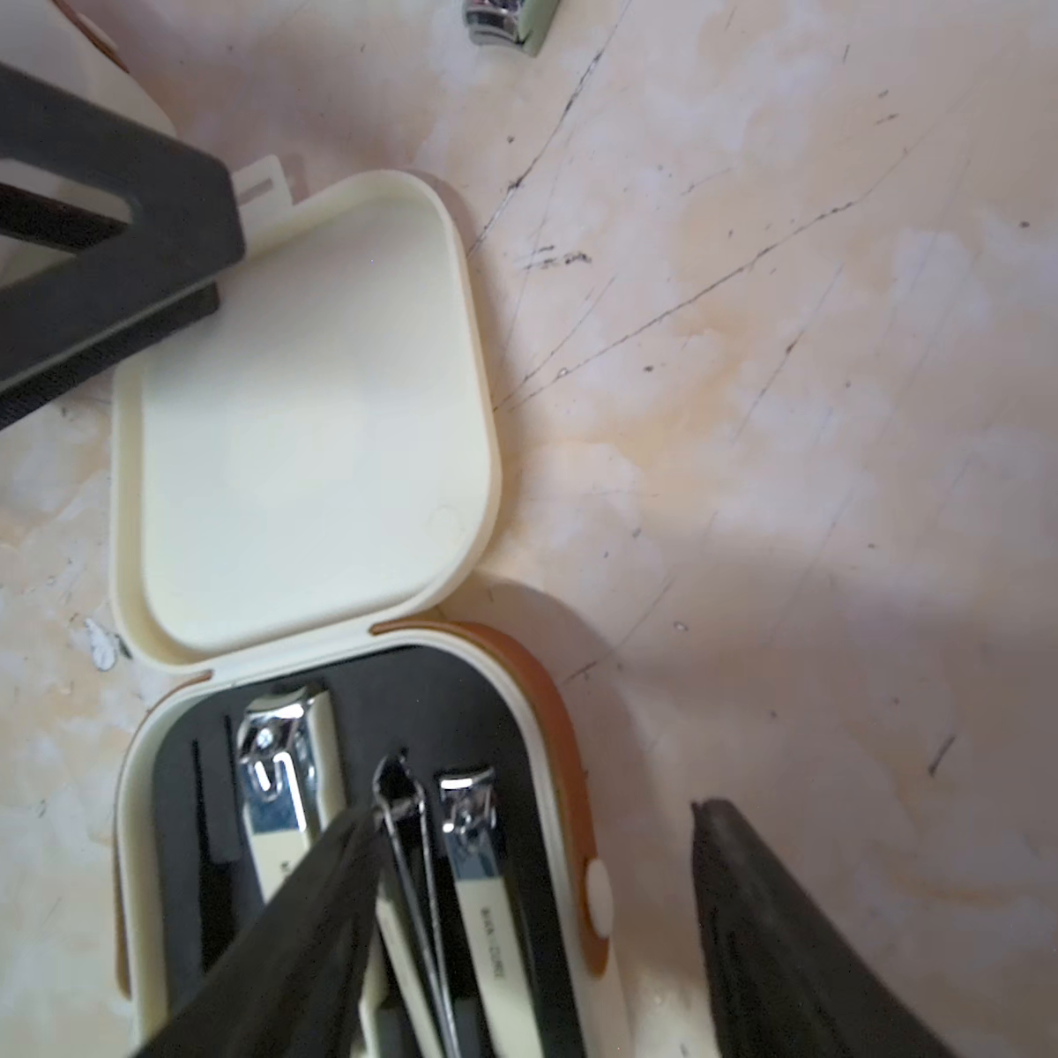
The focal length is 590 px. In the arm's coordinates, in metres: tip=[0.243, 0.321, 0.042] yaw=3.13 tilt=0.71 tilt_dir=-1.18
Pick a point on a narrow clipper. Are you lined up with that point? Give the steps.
Narrow clipper: pixel (478, 843)
Spot straight below the gripper: (561, 821)
Gap right in the picture ≈ -0.017 m
Gap up in the picture ≈ -0.005 m
Picture right, in the arm's axes = (cos(yaw), sin(yaw)) = (cos(3.13), sin(3.13)) = (-1.000, 0.012)
Picture up, in the arm's axes = (-sin(yaw), cos(yaw)) = (-0.012, -1.000)
Move = gap right * picture right + gap up * picture up = -0.017 * (-1.000, 0.012) + (-0.005) * (-0.012, -1.000) = (0.017, 0.005) m
New position = tip + move = (0.243, 0.321) + (0.017, 0.005) = (0.260, 0.326) m
Distance to move = sqrt(0.017^2 + 0.005^2) = 0.018 m
Lined up (within 0.02 m)? 0.018 < 0.02, so yes
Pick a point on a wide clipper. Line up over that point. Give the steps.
Wide clipper: pixel (285, 778)
Spot straight below the gripper: (561, 821)
Gap right in the picture ≈ -0.061 m
Gap up in the picture ≈ 0.004 m
Picture right, in the arm's axes = (cos(yaw), sin(yaw)) = (cos(3.13), sin(3.13)) = (-1.000, 0.012)
Picture up, in the arm's axes = (-sin(yaw), cos(yaw)) = (-0.012, -1.000)
Move = gap right * picture right + gap up * picture up = -0.061 * (-1.000, 0.012) + 0.004 * (-0.012, -1.000) = (0.061, -0.005) m
New position = tip + move = (0.243, 0.321) + (0.061, -0.005) = (0.304, 0.316) m
Distance to move = sqrt(0.061^2 + (-0.005)^2) = 0.061 m
Lined up before the move (within 0.02 m)? 0.061 >= 0.02, so no
